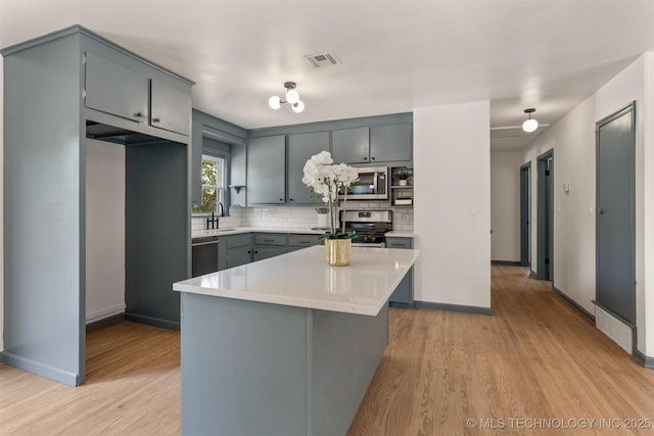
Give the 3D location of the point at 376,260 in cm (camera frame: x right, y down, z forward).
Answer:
(31, 27, 211)

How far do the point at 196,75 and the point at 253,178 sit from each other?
222 centimetres

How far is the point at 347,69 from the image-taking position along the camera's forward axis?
2.92m

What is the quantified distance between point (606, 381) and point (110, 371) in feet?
11.6

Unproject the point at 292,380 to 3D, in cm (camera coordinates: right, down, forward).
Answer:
(-14, 66, 139)

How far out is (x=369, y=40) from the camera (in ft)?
7.88

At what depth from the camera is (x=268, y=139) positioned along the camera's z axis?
5.05 metres

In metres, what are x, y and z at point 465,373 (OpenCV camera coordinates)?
(1.01, 1.14, 2.49)

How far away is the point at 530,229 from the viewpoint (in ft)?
21.0

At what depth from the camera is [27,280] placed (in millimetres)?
2498

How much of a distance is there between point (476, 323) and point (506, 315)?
526mm

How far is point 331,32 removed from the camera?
229 centimetres

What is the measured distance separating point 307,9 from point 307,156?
2776 millimetres

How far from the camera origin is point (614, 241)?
10.0 ft

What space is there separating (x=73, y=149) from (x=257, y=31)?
1.46 meters

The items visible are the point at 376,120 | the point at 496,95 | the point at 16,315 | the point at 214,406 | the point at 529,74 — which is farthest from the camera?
the point at 376,120

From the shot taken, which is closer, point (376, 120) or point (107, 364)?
point (107, 364)

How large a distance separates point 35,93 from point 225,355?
2.39 m

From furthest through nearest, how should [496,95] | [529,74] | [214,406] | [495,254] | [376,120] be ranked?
[495,254] > [376,120] > [496,95] > [529,74] > [214,406]

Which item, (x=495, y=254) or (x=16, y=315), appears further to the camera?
(x=495, y=254)

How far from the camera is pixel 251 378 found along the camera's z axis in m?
1.47

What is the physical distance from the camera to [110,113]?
2.45 meters

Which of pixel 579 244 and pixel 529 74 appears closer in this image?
pixel 529 74
